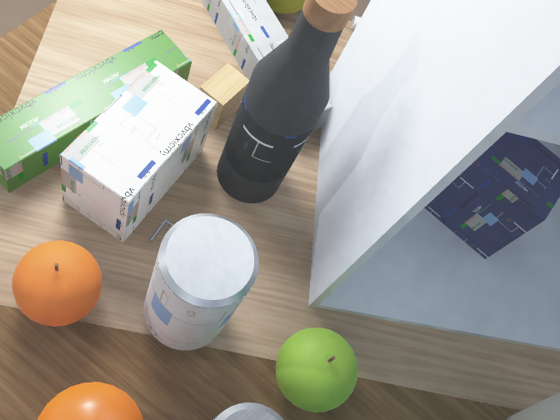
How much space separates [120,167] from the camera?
47.2 cm

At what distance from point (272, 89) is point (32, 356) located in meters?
0.264

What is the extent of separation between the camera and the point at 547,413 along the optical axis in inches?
18.98

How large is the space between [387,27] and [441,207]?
18.9 cm

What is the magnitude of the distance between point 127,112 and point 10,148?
0.096 m

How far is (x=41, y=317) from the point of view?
449 millimetres

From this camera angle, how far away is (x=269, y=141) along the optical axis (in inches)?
19.10

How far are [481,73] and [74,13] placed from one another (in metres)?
0.433

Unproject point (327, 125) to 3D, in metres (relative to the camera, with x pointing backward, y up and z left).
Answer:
(-0.611, 0.081, -0.046)

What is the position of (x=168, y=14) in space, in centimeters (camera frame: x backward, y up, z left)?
(-64.5, 19.8, 11.2)

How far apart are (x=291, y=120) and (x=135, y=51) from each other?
19.1 cm

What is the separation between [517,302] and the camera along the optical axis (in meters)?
0.602

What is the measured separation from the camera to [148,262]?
20.77 inches

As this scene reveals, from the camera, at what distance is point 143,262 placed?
0.526m

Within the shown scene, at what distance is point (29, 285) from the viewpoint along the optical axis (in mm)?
442

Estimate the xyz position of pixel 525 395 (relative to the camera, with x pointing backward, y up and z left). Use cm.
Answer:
(-56.9, -16.4, -21.8)

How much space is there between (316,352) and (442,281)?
0.572 feet

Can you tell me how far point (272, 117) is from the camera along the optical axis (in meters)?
0.460
